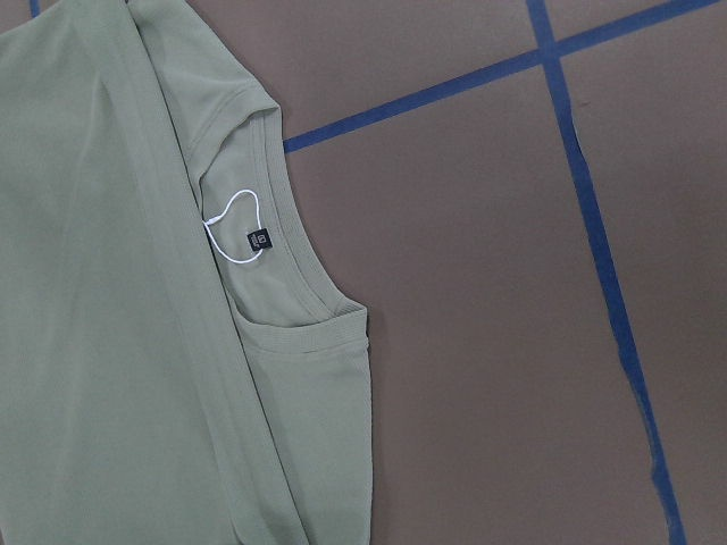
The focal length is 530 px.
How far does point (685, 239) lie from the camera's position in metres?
0.29

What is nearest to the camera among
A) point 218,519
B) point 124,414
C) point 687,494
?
point 687,494

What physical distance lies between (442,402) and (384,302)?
0.243 feet

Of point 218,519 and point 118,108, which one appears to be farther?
point 118,108

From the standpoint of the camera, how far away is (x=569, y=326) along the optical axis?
0.31 meters

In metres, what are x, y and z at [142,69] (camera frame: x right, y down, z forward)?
(-0.178, -0.161, 0.420)

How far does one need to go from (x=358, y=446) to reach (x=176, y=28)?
1.125 ft

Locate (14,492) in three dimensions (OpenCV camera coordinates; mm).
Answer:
(-302, 191, 449)

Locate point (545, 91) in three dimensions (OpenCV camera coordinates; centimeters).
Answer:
(11.1, -11.0, 32.2)

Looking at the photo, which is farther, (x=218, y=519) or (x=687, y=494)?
(x=218, y=519)

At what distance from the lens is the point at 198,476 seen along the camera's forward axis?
388 mm

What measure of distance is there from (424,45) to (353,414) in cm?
25.0

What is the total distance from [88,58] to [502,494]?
1.519 ft

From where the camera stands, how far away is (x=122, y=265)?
0.42 metres

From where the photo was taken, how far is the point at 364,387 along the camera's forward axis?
1.145 feet

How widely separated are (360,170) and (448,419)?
17.4 cm

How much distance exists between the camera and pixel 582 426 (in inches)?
12.11

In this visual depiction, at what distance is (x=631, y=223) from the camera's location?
0.30 m

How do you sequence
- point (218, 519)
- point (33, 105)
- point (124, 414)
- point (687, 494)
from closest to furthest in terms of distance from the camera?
point (687, 494), point (218, 519), point (124, 414), point (33, 105)

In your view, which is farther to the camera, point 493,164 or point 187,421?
point 187,421

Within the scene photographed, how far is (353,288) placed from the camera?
1.171 ft

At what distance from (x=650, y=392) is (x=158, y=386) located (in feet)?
1.11

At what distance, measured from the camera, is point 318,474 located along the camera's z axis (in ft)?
1.17
